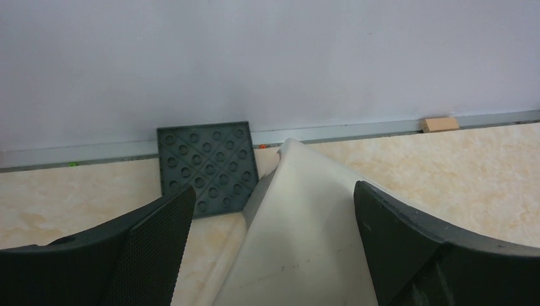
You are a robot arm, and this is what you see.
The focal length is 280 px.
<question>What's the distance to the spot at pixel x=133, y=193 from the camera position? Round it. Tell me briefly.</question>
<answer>Estimated at 0.35 m.</answer>
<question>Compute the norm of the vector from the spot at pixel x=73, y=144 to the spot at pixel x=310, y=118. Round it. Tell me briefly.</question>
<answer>Roughly 0.33 m in a straight line.</answer>
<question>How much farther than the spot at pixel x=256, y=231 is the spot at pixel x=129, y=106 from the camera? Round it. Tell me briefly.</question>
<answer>0.18 m.</answer>
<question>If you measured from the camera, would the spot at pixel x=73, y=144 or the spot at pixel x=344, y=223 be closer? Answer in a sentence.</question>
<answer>The spot at pixel x=344, y=223 is closer to the camera.</answer>
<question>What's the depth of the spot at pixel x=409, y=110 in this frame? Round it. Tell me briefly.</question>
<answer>Estimated at 0.48 m.</answer>
